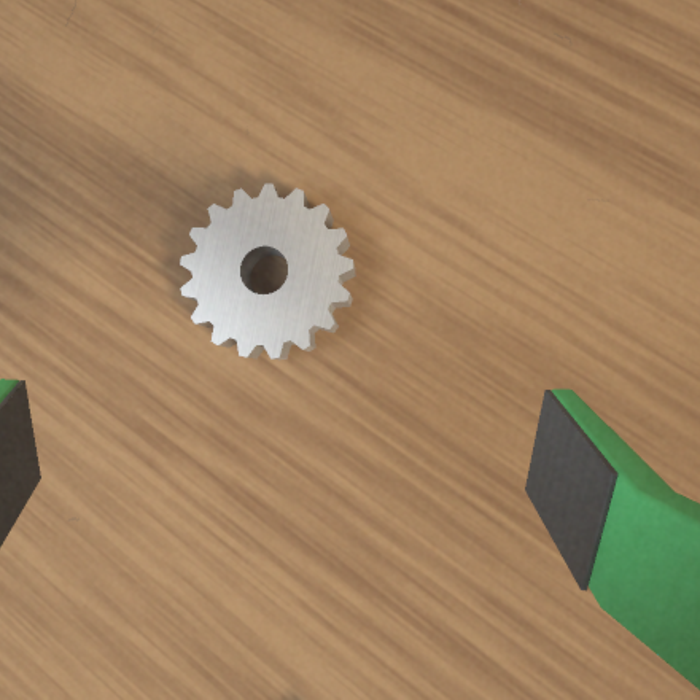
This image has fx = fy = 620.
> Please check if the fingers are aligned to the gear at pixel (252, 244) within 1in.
yes
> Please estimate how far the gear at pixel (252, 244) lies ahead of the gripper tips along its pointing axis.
3.6in
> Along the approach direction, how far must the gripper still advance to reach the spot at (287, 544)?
2.3in
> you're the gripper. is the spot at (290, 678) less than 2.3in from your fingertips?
no
